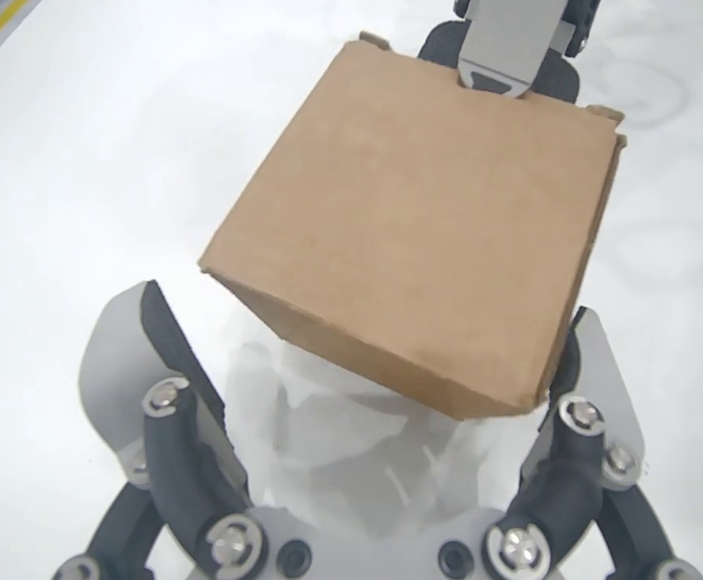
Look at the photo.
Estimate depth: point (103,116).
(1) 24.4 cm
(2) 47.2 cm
1
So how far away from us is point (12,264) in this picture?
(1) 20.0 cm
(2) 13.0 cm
1
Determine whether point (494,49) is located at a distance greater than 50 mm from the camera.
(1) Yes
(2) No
1
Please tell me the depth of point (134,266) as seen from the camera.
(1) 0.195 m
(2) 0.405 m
1
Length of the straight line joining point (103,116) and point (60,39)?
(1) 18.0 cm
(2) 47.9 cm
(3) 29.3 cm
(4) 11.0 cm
4
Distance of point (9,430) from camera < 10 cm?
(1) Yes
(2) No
2
